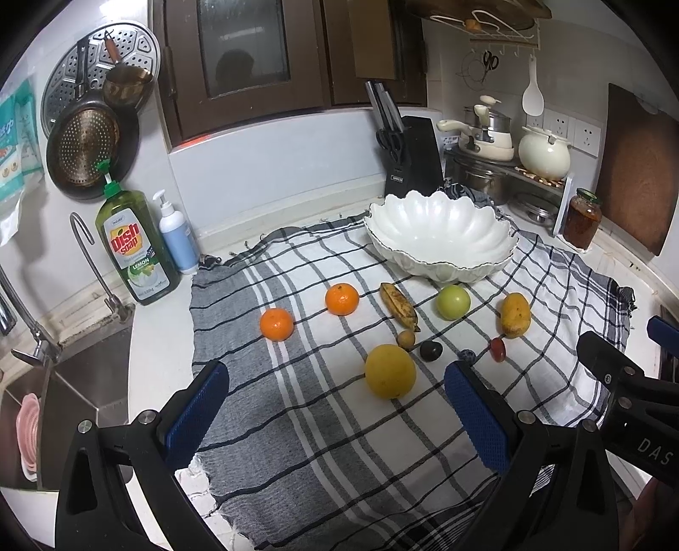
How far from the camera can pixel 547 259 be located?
1.370 ft

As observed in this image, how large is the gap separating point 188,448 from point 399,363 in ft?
0.735

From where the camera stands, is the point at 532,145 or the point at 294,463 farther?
the point at 532,145

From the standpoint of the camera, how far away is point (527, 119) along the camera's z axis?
516 mm

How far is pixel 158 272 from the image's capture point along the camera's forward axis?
0.420 metres

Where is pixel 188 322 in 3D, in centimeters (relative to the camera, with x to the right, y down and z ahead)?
(-25.2, 5.8, 39.2)

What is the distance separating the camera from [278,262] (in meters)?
0.495

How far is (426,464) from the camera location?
0.207m

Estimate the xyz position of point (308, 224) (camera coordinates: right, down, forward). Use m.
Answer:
(-0.066, -0.151, 0.606)

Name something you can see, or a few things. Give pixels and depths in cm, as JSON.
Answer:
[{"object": "big yellow citrus", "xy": [389, 371], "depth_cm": 25.0}]

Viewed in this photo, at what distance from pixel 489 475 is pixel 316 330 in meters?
0.290

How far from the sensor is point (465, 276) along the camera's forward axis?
0.357 metres

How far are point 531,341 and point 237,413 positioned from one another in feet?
1.334

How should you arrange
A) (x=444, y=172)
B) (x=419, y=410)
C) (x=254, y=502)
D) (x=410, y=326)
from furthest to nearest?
(x=444, y=172), (x=410, y=326), (x=419, y=410), (x=254, y=502)

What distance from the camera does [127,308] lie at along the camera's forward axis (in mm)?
442

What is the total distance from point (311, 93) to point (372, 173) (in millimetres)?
283

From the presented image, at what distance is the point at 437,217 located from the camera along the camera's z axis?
53.3 cm

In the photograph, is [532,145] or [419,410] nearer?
[419,410]
